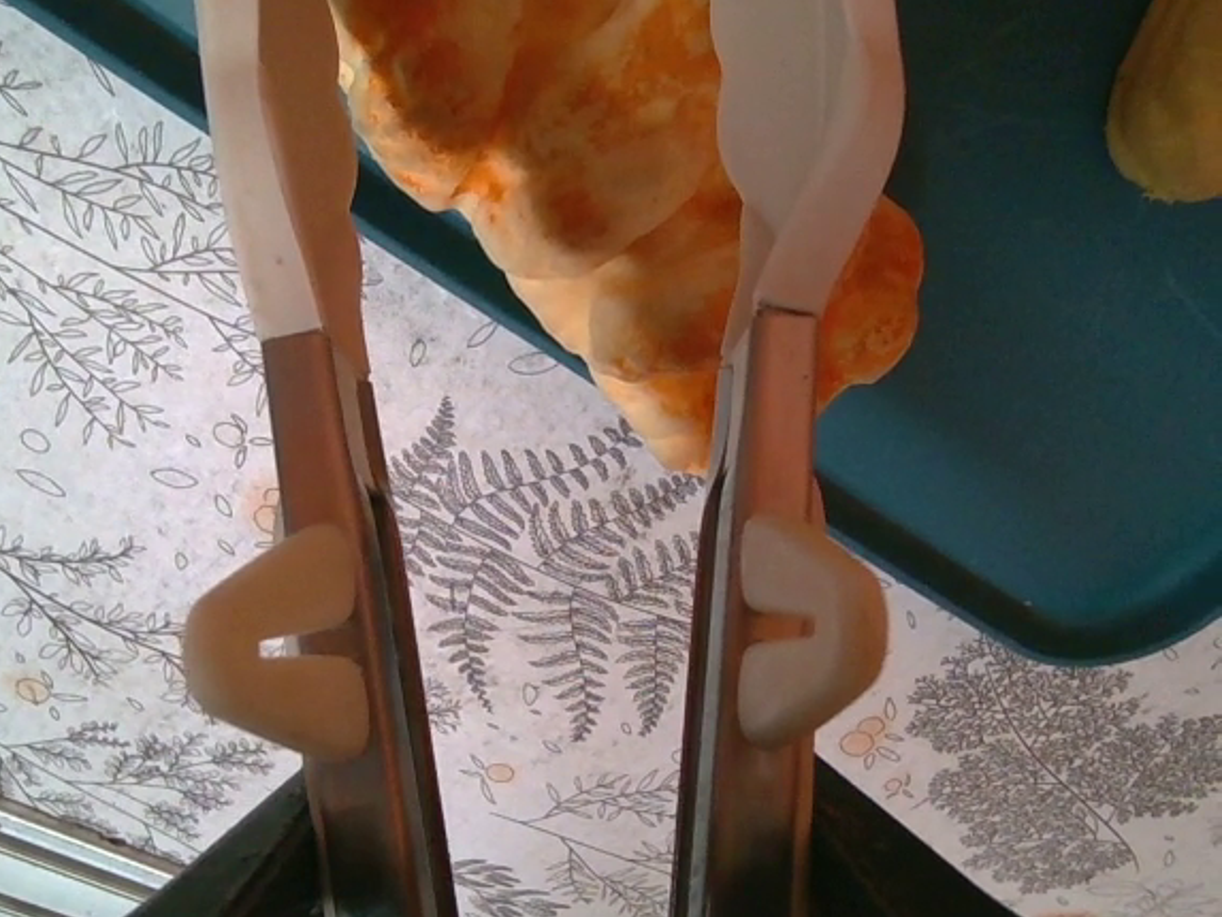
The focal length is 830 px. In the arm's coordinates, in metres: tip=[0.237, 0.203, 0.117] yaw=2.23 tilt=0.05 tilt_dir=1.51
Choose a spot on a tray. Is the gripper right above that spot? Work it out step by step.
Tray: pixel (1052, 419)
Where the gripper would land: (535, 422)
Gap right in the image ≈ 0.119 m
Gap up in the image ≈ -0.001 m
Image right, in the arm's axes = (cos(yaw), sin(yaw)) = (cos(2.23), sin(2.23)) = (-0.612, 0.790)
Image up, in the arm's axes = (-sin(yaw), cos(yaw)) = (-0.790, -0.612)
Move = gap right * image right + gap up * image up = 0.119 * (-0.612, 0.790) + (-0.001) * (-0.790, -0.612) = (-0.072, 0.095) m
Target = tip + move = (0.237, 0.203) + (-0.072, 0.095) = (0.165, 0.298) m
Length of the move = sqrt((-0.072)^2 + 0.095^2) = 0.119 m
Lined up (within 0.02 m)? 0.119 >= 0.02, so no
